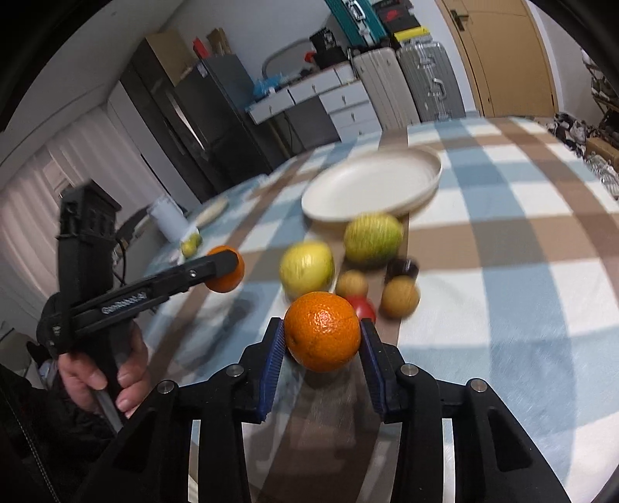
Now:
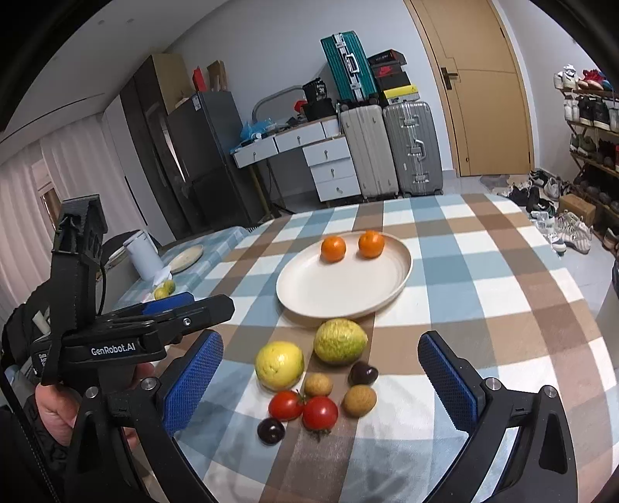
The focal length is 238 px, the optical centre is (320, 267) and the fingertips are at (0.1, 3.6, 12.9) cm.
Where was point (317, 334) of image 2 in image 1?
[347, 231]
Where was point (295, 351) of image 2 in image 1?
[323, 250]
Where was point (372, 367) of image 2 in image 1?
[411, 263]
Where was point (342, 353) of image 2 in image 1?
[376, 247]
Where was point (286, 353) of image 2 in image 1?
[312, 253]
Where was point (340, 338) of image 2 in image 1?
[372, 227]
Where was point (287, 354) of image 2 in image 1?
[314, 253]
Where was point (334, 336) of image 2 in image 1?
[366, 226]
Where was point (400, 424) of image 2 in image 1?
[451, 326]
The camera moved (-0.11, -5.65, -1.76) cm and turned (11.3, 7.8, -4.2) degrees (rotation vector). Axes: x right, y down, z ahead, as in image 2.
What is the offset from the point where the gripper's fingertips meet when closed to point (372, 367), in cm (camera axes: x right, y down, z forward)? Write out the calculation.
Match in image 1: (411, 263)
Lens distortion: too large to triangulate
Depth ≈ 19.7 cm
Right of the camera ≈ 4.7 cm
Down from the camera ≈ 9.0 cm
Offset = (right, down, depth) - fingertips = (4.7, 9.0, 19.7) - (0.1, 3.6, 12.9) = (4.6, 5.4, 6.8) cm
Would closing now pinch that exact spot? no
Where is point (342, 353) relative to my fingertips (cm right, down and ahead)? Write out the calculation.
Match in image 1: (376, 247)
Lens distortion: too large to triangulate
Depth ≈ 20.8 cm
Right of the camera ≈ 2.0 cm
Down from the camera ≈ 7.9 cm
Offset = (right, down, depth) - fingertips = (2.0, 7.9, 20.8) - (0.1, 3.6, 12.9) = (1.9, 4.3, 7.9) cm
Would closing now pinch that exact spot? no
